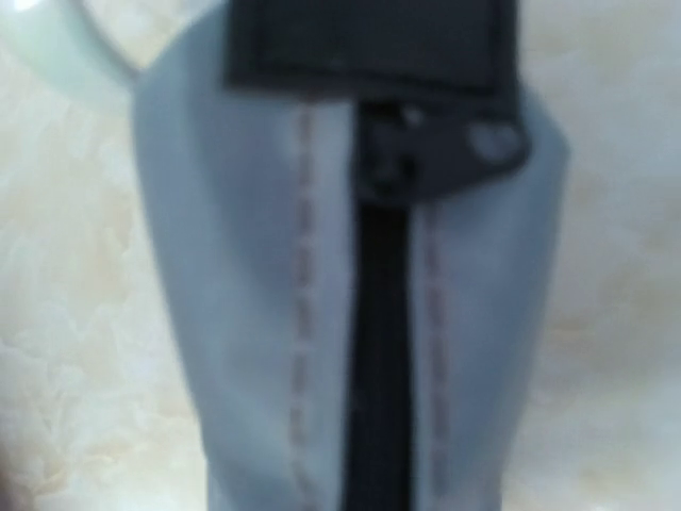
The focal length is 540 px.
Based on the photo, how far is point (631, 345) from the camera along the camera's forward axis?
15.2cm

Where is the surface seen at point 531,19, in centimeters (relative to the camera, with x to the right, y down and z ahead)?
(6.3, -7.5, 16.0)

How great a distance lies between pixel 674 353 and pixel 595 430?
0.111ft

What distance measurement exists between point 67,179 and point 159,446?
109mm

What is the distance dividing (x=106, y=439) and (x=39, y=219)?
9.1cm

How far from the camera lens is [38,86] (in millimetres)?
206

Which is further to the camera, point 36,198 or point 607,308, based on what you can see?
point 36,198

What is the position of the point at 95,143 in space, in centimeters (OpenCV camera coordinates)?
(-9.3, -4.3, 19.7)

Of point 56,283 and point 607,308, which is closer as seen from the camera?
point 607,308

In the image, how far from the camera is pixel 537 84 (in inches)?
6.27

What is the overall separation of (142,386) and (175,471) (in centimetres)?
3.3

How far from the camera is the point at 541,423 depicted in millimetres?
157

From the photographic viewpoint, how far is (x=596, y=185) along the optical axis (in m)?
0.155

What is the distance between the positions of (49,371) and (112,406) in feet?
0.108

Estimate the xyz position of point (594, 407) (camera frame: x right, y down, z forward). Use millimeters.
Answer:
(79, 46, 154)

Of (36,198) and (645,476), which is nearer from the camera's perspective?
(645,476)

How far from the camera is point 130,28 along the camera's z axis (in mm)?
195

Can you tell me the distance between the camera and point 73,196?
0.199 m

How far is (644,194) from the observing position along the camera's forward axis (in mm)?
151

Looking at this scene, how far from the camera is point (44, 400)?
200 mm

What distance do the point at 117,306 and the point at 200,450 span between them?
0.200 feet
